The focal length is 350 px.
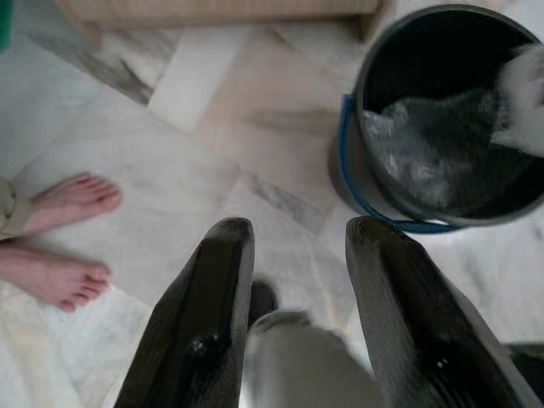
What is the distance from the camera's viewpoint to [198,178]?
26.48 inches

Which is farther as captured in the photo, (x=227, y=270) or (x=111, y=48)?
(x=111, y=48)

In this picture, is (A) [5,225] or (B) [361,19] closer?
(A) [5,225]

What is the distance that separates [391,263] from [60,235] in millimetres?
706

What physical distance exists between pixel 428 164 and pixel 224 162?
0.38m

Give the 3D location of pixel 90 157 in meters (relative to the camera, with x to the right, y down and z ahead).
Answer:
(-0.357, -0.089, 0.666)

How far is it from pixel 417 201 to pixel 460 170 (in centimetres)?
18.8

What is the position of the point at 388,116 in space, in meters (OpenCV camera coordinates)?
(0.213, -0.162, 0.631)

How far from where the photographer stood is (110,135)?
0.68 m

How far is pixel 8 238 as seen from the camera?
593 mm

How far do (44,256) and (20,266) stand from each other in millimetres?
36

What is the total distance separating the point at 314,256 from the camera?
66.3 cm

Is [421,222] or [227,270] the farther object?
[421,222]

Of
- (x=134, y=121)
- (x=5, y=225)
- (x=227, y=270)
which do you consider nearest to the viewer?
(x=227, y=270)

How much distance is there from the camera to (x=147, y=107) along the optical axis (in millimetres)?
689

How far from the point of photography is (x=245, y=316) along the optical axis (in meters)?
0.07

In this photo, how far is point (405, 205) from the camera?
43.7 cm

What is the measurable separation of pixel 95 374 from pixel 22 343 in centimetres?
13.9

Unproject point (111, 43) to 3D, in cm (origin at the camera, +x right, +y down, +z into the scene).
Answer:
(-33.4, -32.9, 70.3)

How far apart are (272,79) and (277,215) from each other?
28.6cm

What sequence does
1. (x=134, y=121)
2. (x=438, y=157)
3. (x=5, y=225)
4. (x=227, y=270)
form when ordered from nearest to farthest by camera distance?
1. (x=227, y=270)
2. (x=5, y=225)
3. (x=438, y=157)
4. (x=134, y=121)

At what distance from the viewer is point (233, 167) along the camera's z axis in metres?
0.68

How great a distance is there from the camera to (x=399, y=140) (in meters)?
0.62
